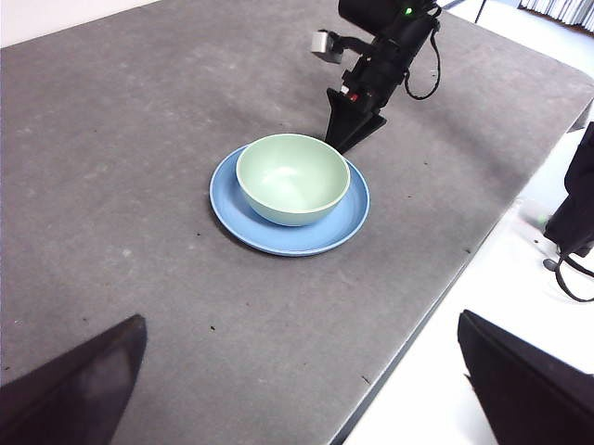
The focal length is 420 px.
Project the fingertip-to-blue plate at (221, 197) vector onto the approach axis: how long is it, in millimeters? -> 395
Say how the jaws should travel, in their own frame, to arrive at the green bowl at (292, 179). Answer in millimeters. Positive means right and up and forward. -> (-16, -70, 439)
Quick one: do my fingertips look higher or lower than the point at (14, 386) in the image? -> higher
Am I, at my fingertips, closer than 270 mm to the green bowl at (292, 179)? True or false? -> false
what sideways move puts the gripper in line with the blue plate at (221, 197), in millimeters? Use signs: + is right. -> -103
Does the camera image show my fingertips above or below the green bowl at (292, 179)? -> below
